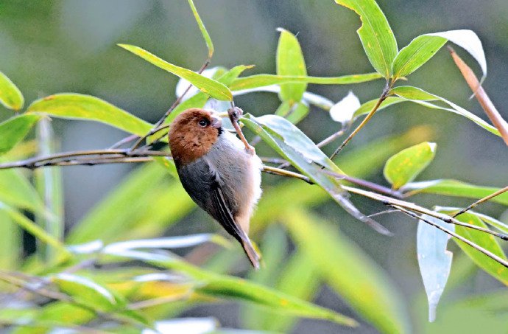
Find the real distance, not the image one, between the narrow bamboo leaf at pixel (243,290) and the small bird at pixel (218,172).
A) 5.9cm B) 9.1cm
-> B
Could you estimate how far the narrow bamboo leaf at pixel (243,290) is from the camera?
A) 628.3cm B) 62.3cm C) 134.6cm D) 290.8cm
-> B
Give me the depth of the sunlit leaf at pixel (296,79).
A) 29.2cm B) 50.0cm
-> B
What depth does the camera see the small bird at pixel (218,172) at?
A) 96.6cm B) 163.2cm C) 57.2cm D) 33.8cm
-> C
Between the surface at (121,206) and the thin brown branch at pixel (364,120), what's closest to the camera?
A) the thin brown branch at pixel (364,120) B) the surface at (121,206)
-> A
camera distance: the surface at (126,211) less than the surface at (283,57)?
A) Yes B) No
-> B
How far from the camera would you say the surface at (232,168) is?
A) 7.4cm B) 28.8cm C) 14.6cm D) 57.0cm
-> D
